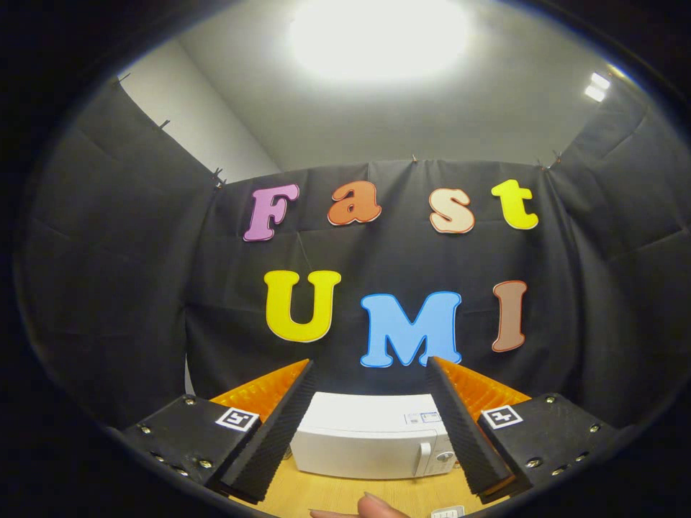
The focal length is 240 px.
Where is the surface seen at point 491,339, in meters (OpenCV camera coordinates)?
(0.486, 0.314, 0.642)

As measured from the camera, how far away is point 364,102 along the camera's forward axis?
169.4cm

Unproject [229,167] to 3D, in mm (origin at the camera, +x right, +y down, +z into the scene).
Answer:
(-1087, -963, 1827)

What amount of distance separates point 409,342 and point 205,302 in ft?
2.87

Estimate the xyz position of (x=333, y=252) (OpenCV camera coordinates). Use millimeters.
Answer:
(-45, -27, 888)

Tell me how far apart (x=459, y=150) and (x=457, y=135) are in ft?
0.78

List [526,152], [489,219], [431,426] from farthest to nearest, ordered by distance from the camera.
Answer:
1. [526,152]
2. [489,219]
3. [431,426]

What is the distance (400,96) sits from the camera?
157.3 cm

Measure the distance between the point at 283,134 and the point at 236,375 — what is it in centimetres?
248.0

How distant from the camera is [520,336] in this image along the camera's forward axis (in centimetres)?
61.7

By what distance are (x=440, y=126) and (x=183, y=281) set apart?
8.120 ft

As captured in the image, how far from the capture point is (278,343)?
2.631ft

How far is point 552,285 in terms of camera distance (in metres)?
0.63

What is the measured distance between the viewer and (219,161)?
168.4 cm

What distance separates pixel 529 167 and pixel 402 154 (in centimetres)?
165.9

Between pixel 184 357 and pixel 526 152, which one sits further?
pixel 526 152

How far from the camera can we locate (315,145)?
7.534ft

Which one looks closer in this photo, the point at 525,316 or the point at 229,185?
the point at 525,316

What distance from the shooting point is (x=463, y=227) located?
2.651ft

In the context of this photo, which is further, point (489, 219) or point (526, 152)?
point (526, 152)

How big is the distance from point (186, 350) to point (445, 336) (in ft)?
3.69

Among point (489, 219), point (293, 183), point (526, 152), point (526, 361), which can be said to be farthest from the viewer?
point (526, 152)

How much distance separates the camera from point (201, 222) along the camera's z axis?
1087 mm
